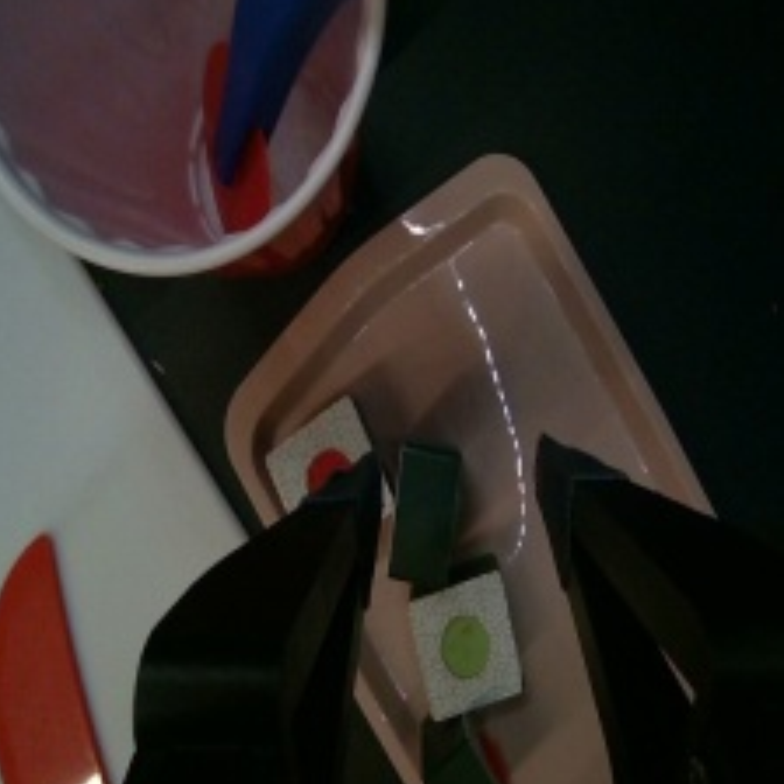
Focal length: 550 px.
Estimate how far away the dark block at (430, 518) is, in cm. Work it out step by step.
Real size ≈ 2.1 cm
Edge pixels: (397, 516), (456, 521)
Apparent size = √((456 − 397)² + (521 − 516)²) = 59 px
Distance from the camera = focal length × real size / apparent size = 550 × 2.1 / 59 = 19.6 cm
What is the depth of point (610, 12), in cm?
22.4
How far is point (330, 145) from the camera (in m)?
0.130
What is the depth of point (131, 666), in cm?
21.5
